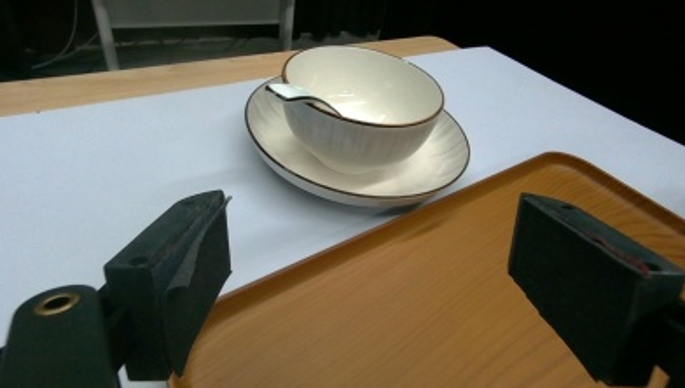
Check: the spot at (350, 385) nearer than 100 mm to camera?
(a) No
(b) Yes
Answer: (a) No
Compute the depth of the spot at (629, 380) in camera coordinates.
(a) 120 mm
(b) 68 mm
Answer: (b) 68 mm
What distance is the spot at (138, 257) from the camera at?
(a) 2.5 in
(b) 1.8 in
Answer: (a) 2.5 in
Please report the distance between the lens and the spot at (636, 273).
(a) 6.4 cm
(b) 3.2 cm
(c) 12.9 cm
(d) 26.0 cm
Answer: (a) 6.4 cm
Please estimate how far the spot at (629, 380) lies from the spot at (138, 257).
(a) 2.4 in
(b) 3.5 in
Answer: (b) 3.5 in
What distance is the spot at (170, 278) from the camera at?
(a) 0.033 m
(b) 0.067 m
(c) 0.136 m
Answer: (b) 0.067 m
